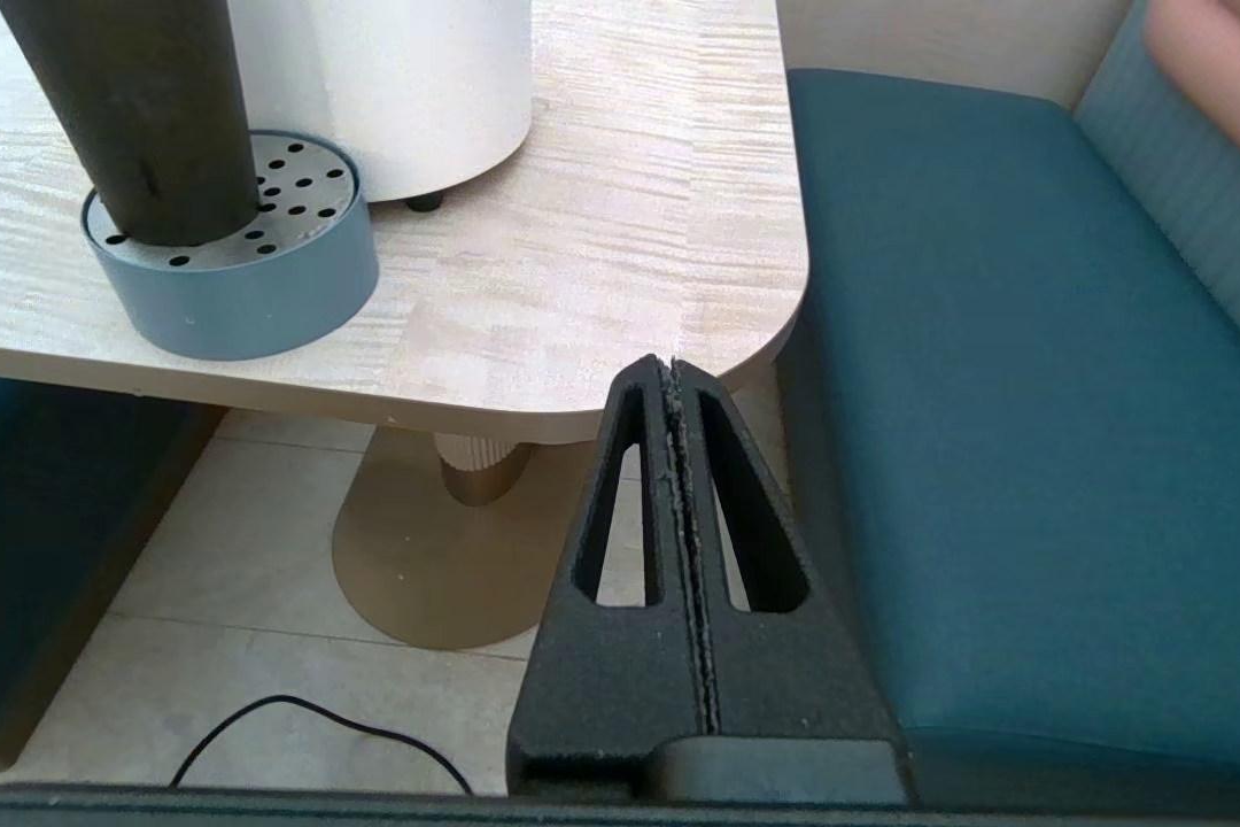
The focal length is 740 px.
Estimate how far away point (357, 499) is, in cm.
117.8
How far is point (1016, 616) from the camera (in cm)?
60.4
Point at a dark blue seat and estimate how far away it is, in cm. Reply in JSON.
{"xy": [1060, 463], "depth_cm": 71.7}
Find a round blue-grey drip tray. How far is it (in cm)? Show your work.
Pixel: (239, 296)
Edge pixels: (120, 297), (367, 205)
Apparent span = sqrt((367 - 120)^2 + (297 - 205)^2) = 264 px
Physical span ≈ 11.3 cm
Distance = focal length * physical span / apparent span = 740 * 11.3 / 264 = 31.7 cm
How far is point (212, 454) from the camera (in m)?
1.21
